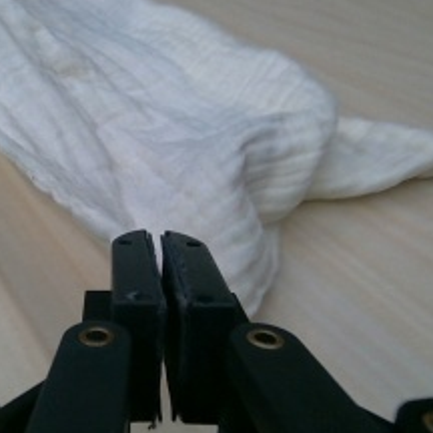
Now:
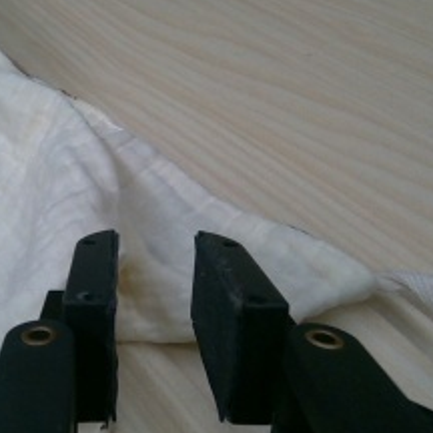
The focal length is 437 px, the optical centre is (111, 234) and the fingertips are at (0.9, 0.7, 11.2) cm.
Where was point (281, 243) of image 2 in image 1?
[381, 133]
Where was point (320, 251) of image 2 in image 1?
[415, 134]
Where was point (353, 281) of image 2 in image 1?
out of view
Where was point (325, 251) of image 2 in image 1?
[419, 134]
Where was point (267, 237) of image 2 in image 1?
[368, 131]
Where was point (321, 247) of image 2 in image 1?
[415, 132]
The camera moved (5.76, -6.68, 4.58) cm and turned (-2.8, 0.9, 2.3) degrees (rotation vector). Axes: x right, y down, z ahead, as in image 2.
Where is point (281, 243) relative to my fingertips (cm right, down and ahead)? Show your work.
Same point in image 1: (381, 133)
Lens distortion: small
Without the rotation = (381, 133) rotated by (2.8, -0.9, -2.3) degrees = (370, 101)
Shift in y = 101 - 243 = -142 px
Pixels from centre = 101 - 234 = -133 px
Depth = (focal length × move down - pixels from centre × move ahead) / shift = (437 × (-6.68) - (-133) × 4.58) / (-142) = (-2919.16 - (-609.14)) / (-142) = -2310.02 / (-142) = 16.3 cm
Right of the camera = (x - centre x) × depth / focal length = (281 - 111) × 16.3 / 437 = 6.3 cm
Down from the camera = (y - centre y) × depth / focal length = (243 - 234) × 16.3 / 437 = 0.3 cm
Offset = (right, down, depth) - fingertips = (6.3, 0.3, 16.3) - (0.9, 0.7, 11.2) = (5.4, -0.4, 5.1) cm
Between the fingers? no
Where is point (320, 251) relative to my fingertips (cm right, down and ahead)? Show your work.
Same point in image 1: (415, 134)
Lens distortion: small
Without the rotation = (415, 134) rotated by (2.8, -0.9, -2.3) degrees = (404, 100)
Shift in y = 100 - 251 = -151 px
Pixels from centre = 100 - 234 = -134 px
Depth = (focal length × move down - pixels from centre × move ahead) / shift = (437 × (-6.68) - (-134) × 4.58) / (-151) = (-2919.16 - (-613.72)) / (-151) = -2305.44 / (-151) = 15.3 cm
Right of the camera = (x - centre x) × depth / focal length = (320 - 111) × 15.3 / 437 = 7.3 cm
Down from the camera = (y - centre y) × depth / focal length = (251 - 234) × 15.3 / 437 = 0.6 cm
Offset = (right, down, depth) - fingertips = (7.3, 0.6, 15.3) - (0.9, 0.7, 11.2) = (6.4, -0.1, 4.1) cm
Between the fingers? no
